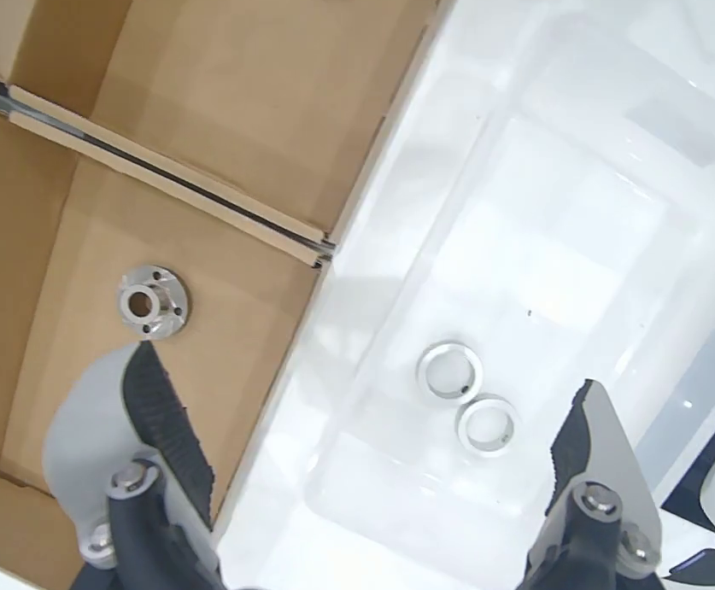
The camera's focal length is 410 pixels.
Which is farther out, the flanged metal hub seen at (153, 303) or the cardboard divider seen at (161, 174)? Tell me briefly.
Probably the flanged metal hub.

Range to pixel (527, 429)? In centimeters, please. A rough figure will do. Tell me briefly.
About 31 cm.

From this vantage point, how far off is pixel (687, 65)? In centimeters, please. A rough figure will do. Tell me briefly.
Around 29 cm.

